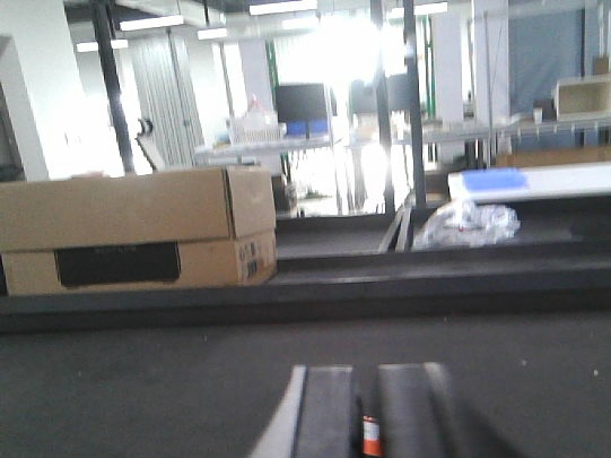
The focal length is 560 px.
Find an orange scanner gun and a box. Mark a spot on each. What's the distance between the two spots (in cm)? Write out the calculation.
Orange scanner gun: pixel (369, 441), depth ≈ 8.6 cm
Box: pixel (137, 227), depth ≈ 103.8 cm
Gap across the image ≈ 42.0 cm
Depth gap = 103.8 - 8.6 = 95.2 cm
Total distance = sqrt(gap across the image^2 + depth gap^2) = sqrt(42.0^2 + 95.2^2) = 104.1 cm
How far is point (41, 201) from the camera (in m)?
1.049
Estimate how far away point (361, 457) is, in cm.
8.3
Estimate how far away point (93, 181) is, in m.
1.028
